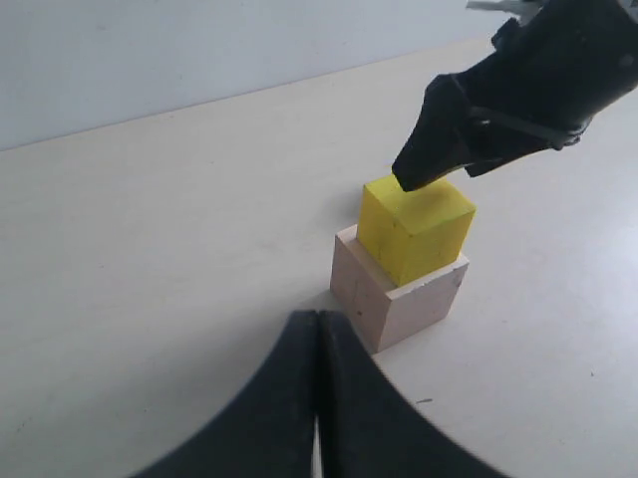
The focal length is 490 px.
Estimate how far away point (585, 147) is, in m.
0.65
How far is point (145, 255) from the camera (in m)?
0.48
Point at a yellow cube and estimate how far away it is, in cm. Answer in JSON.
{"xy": [413, 233], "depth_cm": 33.2}
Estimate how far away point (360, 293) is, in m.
0.41
